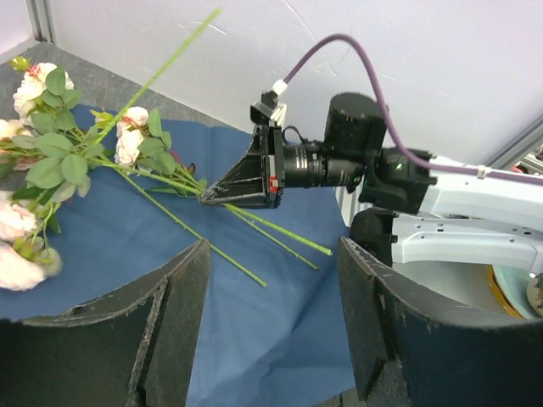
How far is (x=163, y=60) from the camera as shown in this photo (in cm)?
72.3

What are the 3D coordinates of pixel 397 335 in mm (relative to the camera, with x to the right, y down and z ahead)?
(28, 30, 75)

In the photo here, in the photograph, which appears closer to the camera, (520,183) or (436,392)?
(436,392)

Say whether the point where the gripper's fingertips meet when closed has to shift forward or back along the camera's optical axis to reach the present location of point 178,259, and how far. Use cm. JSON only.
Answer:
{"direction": "back", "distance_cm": 2.9}

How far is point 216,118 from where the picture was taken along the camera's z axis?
0.804 metres

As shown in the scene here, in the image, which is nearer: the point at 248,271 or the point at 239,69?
the point at 248,271

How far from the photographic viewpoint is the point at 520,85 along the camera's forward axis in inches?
24.06

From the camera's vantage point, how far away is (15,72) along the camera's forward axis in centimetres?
62.9

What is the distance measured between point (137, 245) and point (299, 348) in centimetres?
29.1

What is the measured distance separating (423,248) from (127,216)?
45.9cm

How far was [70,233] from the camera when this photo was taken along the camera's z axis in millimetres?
486

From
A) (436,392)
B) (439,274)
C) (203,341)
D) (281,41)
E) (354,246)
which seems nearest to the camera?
(436,392)

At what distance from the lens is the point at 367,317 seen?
100 millimetres

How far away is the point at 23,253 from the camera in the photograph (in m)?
0.400

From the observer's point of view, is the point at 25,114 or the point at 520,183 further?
the point at 25,114

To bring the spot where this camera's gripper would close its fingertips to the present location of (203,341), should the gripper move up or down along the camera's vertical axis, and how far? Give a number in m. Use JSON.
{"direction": "down", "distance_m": 0.172}

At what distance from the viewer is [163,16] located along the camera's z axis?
2.149ft

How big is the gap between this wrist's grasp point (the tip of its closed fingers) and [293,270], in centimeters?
44.1

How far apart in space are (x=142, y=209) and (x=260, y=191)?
0.807 feet

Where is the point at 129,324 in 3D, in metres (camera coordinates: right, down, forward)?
(-0.032, 0.026, 0.071)

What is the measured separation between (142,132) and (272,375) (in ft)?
1.455

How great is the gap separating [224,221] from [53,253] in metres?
0.259

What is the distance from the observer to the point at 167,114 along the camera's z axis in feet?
2.298

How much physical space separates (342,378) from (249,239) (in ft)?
0.870

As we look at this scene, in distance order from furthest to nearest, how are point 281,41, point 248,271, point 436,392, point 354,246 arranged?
point 281,41
point 248,271
point 354,246
point 436,392

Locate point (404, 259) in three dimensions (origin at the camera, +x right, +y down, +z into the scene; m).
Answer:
(0.191, 0.081, 0.496)

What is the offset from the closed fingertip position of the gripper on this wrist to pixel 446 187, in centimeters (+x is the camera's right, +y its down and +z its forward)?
(20.7, -3.9, 25.0)
